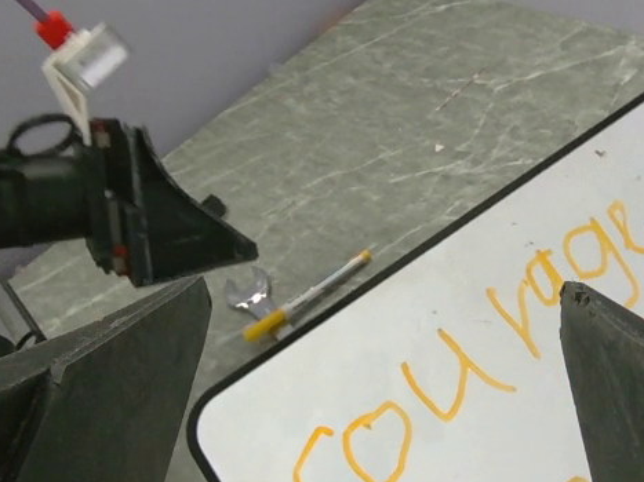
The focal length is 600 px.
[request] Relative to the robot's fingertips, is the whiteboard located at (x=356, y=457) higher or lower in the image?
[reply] The whiteboard located at (x=356, y=457) is lower in the image.
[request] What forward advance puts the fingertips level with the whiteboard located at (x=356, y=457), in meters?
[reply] Approximately 0.026 meters.
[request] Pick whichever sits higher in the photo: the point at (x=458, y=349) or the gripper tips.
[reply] The gripper tips are higher in the photo.
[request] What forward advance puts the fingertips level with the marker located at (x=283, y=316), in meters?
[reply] Approximately 0.212 meters.
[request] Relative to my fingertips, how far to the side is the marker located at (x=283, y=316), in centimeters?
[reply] Something like 10.8 centimeters left.
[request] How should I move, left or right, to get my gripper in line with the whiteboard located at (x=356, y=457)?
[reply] For the whiteboard located at (x=356, y=457), it's left.
